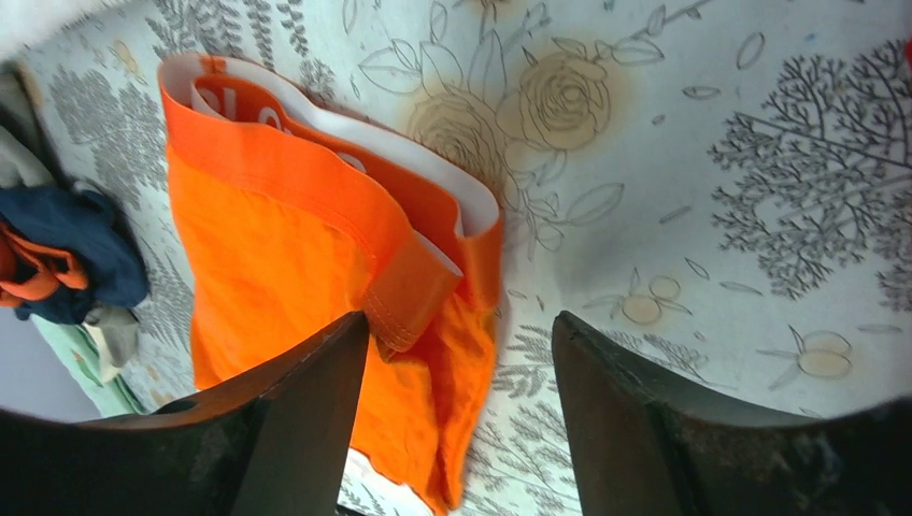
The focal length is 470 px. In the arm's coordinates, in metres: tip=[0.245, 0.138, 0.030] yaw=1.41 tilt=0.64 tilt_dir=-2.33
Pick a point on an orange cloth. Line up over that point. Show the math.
Orange cloth: at (309, 252)
Where the gripper would land: (481, 298)
Offset right in the picture: about -0.078 m
Offset up in the picture: about 0.001 m
Picture right, in the arm's axes = (cos(yaw), sin(yaw)) = (cos(1.41), sin(1.41)) = (0.160, 0.987)
Picture up, in the arm's axes = (-sin(yaw), cos(yaw)) = (-0.987, 0.160)
Move = offset right * picture right + offset up * picture up = -0.078 * (0.160, 0.987) + 0.001 * (-0.987, 0.160) = (-0.013, -0.077) m
Target = tip + move = (0.245, 0.138) + (-0.013, -0.077) = (0.232, 0.061) m
Length of the move = sqrt((-0.013)^2 + (-0.077)^2) = 0.078 m
Lined up to begin with (within 0.02 m)? 0.078 >= 0.02, so no
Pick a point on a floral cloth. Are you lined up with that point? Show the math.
Floral cloth: at (679, 131)
Where the gripper would land: (481, 298)
Offset right in the picture: about 0.049 m
Offset up in the picture: about 0.061 m
Picture right, in the arm's axes = (cos(yaw), sin(yaw)) = (cos(1.41), sin(1.41)) = (0.160, 0.987)
Picture up, in the arm's axes = (-sin(yaw), cos(yaw)) = (-0.987, 0.160)
Move = offset right * picture right + offset up * picture up = 0.049 * (0.160, 0.987) + 0.061 * (-0.987, 0.160) = (-0.052, 0.058) m
Target = tip + move = (0.245, 0.138) + (-0.052, 0.058) = (0.193, 0.196) m
Length of the move = sqrt((-0.052)^2 + 0.058^2) = 0.078 m
Lined up (within 0.02 m)? 0.078 >= 0.02, so no
